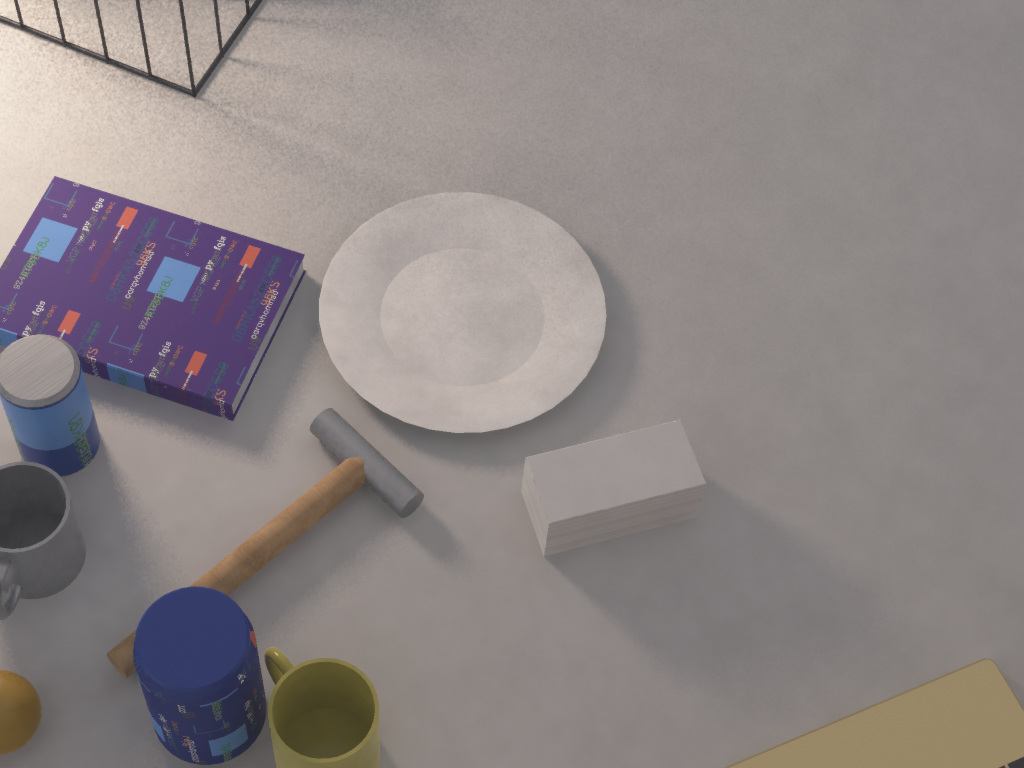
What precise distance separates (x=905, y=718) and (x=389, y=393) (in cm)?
49.6

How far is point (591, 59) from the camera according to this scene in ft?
5.914

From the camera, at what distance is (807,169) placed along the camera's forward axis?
1747 millimetres

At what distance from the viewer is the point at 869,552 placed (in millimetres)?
1546

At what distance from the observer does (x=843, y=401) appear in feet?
5.314

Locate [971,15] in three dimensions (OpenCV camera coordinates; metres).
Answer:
(0.453, -0.364, 1.856)

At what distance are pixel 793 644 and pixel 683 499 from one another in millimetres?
144

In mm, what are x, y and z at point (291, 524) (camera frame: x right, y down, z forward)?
(-176, 112, 1506)

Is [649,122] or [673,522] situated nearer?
[673,522]

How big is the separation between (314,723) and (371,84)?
0.636 metres

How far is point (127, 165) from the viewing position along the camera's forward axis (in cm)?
171.0

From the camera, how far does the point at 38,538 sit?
1510mm

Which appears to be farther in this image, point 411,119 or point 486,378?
point 411,119

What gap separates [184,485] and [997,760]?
26.85 inches

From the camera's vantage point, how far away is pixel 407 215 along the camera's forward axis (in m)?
1.679

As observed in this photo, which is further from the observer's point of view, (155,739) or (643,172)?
(643,172)

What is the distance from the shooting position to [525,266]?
5.474ft
